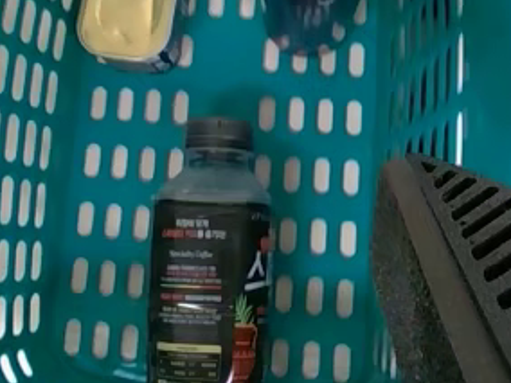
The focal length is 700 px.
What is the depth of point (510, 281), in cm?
8.6
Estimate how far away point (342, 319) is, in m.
0.419
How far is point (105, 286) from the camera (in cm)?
43.9
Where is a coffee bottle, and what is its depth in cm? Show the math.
Location: (211, 292)
Endpoints: (152, 272), (265, 275)
Size in pixels = sqrt((265 - 152)**2 + (275 - 272)**2) = 113 px
Actual size ~ 6.0 cm
Distance from the camera = focal length * actual size / size in pixels = 700 * 6.0 / 113 = 37.2 cm
